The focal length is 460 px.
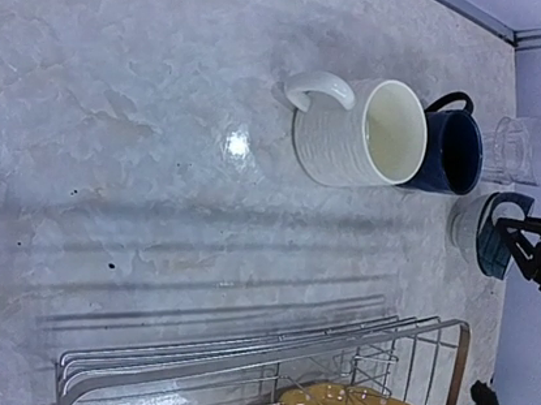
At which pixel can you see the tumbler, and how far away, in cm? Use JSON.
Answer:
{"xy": [524, 149], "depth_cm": 47.7}

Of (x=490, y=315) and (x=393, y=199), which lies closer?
(x=393, y=199)

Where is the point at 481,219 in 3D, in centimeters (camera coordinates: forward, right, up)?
(53.5, 26.4, -2.0)

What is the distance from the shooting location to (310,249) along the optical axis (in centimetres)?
45.0

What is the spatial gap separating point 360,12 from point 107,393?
0.452m

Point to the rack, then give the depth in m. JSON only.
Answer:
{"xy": [166, 361], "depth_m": 0.365}

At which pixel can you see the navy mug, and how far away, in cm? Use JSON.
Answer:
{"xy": [453, 153], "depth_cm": 49.1}

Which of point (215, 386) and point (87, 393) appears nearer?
point (87, 393)

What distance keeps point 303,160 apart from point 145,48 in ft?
0.571

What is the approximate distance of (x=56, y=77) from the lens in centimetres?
29.9

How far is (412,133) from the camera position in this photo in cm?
41.4

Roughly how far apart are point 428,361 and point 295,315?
0.274m

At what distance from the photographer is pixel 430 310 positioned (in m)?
0.585

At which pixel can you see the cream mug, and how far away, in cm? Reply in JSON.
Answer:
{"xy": [355, 133], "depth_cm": 36.7}

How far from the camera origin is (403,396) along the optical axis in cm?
56.4

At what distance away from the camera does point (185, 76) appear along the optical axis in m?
0.360

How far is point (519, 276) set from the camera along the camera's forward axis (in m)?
0.776

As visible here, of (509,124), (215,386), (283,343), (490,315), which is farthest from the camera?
(490,315)

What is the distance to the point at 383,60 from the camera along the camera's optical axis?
49.8cm

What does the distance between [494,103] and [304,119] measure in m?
0.418

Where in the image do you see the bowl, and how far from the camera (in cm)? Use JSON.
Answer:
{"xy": [481, 235], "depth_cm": 53.1}

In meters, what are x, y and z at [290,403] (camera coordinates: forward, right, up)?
(0.415, 0.020, -0.193)
